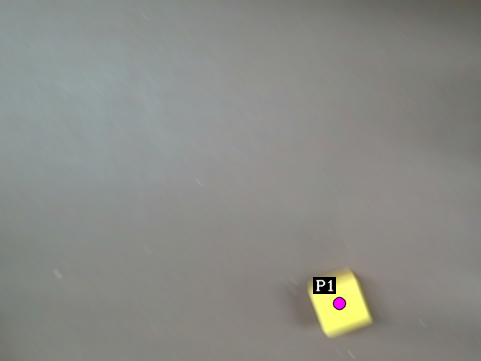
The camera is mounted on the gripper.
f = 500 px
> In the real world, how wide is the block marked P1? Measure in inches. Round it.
2 inches
